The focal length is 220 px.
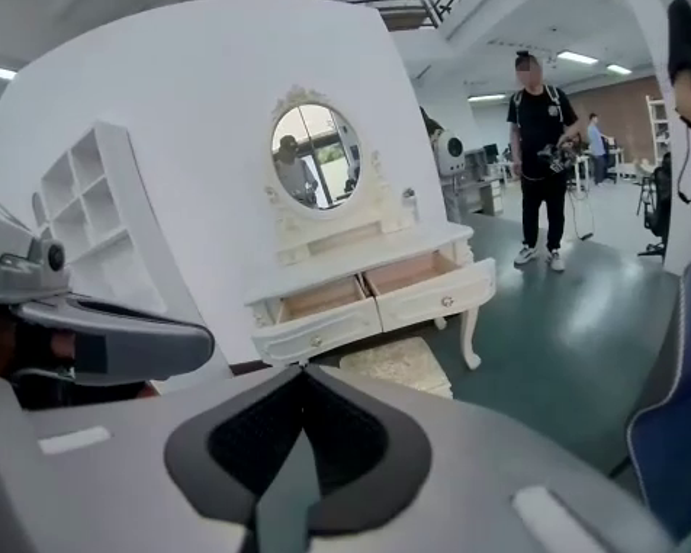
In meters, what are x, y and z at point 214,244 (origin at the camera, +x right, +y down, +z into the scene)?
(-0.757, -0.179, 1.124)

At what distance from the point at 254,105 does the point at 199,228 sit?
2.481ft

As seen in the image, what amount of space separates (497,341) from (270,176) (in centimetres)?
162.7

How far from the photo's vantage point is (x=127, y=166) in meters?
0.79

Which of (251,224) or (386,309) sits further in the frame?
(251,224)

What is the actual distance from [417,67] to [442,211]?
3.42 meters

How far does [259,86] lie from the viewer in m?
0.84

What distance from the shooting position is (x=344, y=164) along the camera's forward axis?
107.5 cm

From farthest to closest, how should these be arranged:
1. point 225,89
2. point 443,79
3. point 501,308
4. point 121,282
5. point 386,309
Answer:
point 443,79 > point 501,308 > point 121,282 > point 225,89 > point 386,309

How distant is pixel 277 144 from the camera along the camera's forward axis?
0.98m

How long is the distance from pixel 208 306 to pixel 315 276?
898 mm

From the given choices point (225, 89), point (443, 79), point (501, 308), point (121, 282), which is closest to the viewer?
point (225, 89)

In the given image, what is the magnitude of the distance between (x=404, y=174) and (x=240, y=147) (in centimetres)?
89.2

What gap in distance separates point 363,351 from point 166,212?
1.33m

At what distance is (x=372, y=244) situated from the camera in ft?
3.36

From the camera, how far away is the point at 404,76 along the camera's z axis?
0.94m

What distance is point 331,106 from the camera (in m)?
0.93

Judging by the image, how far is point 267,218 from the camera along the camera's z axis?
1.10 meters

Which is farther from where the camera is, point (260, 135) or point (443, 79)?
point (443, 79)

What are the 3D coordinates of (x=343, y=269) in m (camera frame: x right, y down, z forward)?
(-0.008, -0.028, 0.858)

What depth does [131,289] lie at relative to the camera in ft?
3.14

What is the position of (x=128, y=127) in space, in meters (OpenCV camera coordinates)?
(-1.293, -0.903, 0.765)

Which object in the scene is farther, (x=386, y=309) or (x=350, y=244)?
(x=350, y=244)
